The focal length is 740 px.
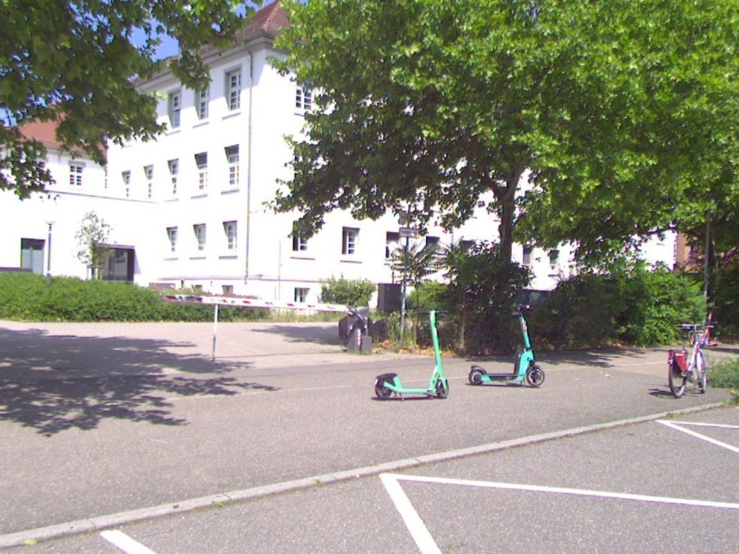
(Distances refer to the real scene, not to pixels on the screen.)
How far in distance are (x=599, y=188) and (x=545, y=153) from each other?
6.97 feet

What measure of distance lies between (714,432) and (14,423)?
7.53 m

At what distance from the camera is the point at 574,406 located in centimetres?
968

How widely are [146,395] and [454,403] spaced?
12.4 feet

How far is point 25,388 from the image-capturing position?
858cm

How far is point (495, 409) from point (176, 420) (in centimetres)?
391

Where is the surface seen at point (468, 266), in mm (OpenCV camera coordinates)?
(2016, -205, 15644)

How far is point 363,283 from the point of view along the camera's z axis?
32.0 m

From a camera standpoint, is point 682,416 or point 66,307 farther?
point 66,307

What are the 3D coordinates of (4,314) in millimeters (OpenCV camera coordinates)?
(-11594, 1143, 22490)

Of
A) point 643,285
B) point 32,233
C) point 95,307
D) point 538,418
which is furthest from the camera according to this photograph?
point 32,233

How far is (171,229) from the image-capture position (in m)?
36.4

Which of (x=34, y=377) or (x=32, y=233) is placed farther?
(x=32, y=233)

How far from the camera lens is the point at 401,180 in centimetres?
1817

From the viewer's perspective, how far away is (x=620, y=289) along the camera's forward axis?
811 inches

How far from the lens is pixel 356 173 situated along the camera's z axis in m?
18.3

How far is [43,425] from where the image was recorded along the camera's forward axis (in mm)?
6552

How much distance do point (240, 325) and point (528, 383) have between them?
13.3m

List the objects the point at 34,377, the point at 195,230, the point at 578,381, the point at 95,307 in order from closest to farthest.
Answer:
the point at 34,377 → the point at 578,381 → the point at 95,307 → the point at 195,230

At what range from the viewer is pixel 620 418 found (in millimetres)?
9090

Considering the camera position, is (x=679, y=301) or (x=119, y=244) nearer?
(x=679, y=301)

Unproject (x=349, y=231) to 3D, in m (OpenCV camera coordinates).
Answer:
(-1.00, -2.06, 34.66)

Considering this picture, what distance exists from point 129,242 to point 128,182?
17.6ft
